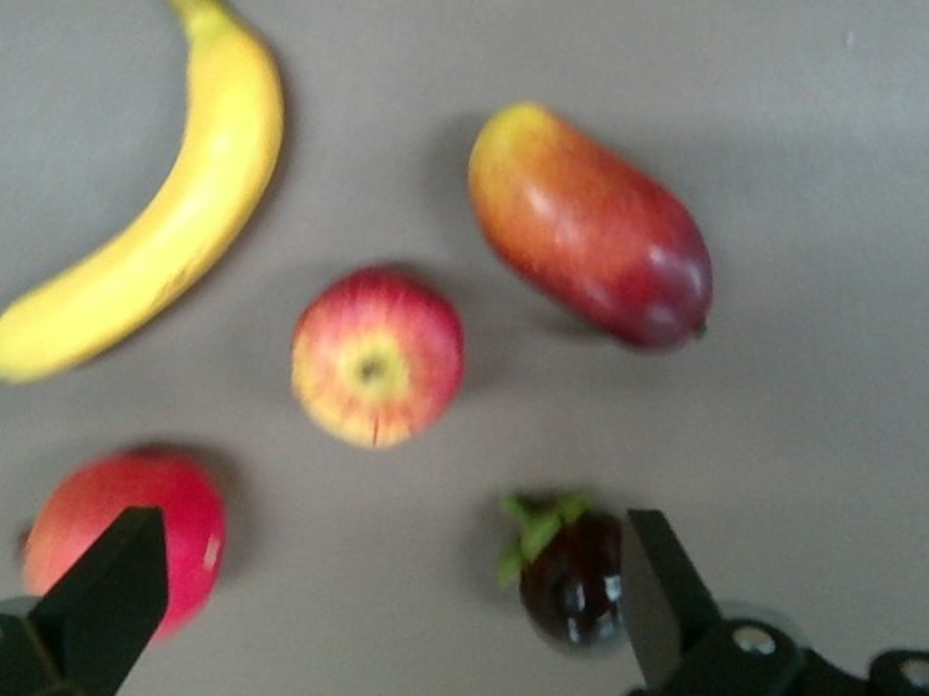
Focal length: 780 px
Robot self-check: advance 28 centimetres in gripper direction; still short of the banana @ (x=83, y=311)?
no
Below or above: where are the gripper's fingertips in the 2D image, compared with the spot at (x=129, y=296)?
below
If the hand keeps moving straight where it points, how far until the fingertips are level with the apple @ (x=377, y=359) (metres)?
0.135 metres
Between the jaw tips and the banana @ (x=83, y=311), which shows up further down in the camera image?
the jaw tips
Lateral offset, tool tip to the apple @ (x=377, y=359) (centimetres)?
left: 1.5 centimetres
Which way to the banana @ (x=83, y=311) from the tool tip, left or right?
left
